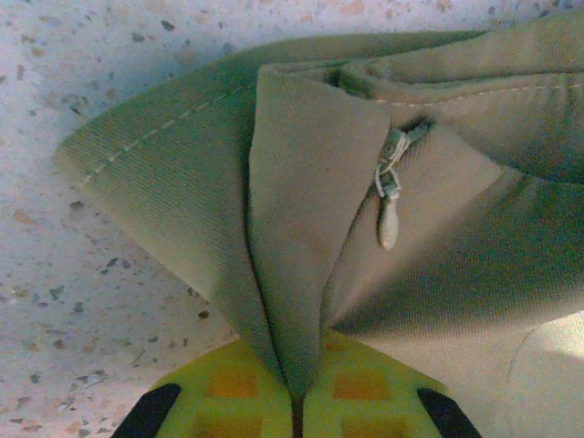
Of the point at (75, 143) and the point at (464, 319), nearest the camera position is the point at (75, 143).
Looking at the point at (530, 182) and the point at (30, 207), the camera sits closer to the point at (30, 207).
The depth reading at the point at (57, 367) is 7.6 centimetres.
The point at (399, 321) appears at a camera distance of 9.3 centimetres.
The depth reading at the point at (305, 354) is 7.5 centimetres.
